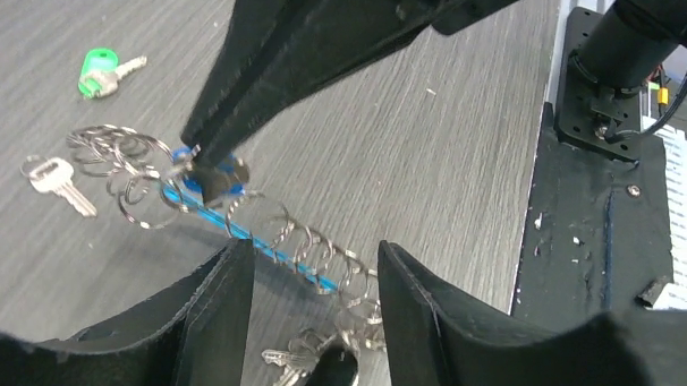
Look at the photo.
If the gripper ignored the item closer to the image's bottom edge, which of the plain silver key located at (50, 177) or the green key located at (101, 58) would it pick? the green key
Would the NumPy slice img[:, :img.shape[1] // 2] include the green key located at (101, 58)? yes
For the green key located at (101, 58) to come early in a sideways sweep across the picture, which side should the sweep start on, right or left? left
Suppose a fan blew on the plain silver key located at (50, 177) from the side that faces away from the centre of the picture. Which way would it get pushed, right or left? right
